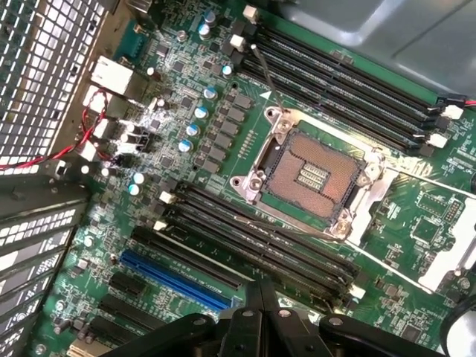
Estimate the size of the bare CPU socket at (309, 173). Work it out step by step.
True span ≈ 5.7 cm
Edge pixels: (277, 158), (348, 193)
Span in the image = √((348 - 277)² + (193 - 158)²) = 79 px
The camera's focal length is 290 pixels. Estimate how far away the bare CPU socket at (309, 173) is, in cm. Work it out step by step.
Distance = focal length × true span / span in the image = 290 × 5.7 / 79 = 20.9 cm
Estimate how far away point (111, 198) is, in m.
0.225
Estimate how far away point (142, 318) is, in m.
0.226
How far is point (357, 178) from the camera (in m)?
0.209
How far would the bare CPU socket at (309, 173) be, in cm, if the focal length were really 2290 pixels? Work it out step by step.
Distance = focal length × true span / span in the image = 2290 × 5.7 / 79 = 165.2 cm
